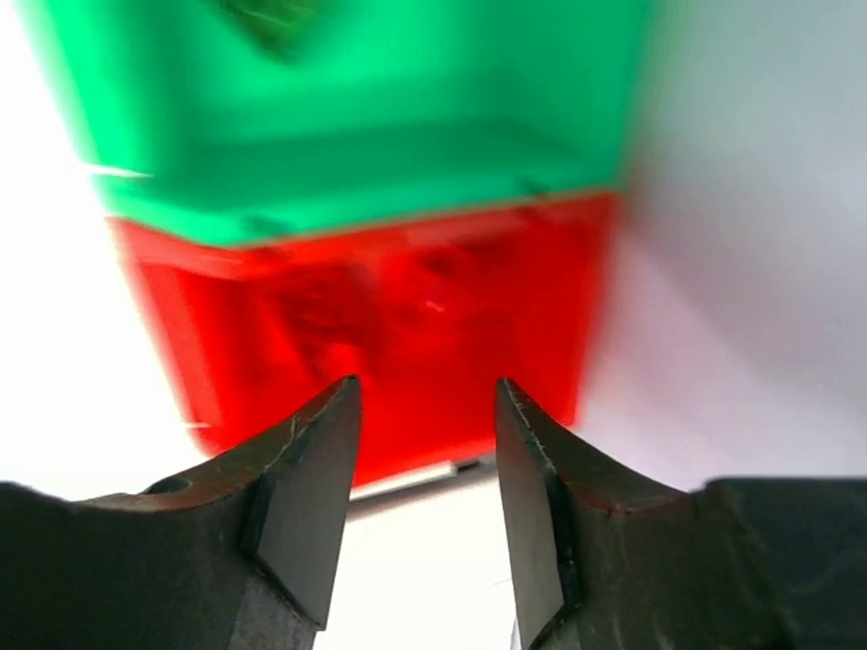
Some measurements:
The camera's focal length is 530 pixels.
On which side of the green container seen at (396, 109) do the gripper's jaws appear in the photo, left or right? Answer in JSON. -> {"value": "right"}
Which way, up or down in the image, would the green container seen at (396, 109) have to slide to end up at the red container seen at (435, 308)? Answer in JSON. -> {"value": "down"}
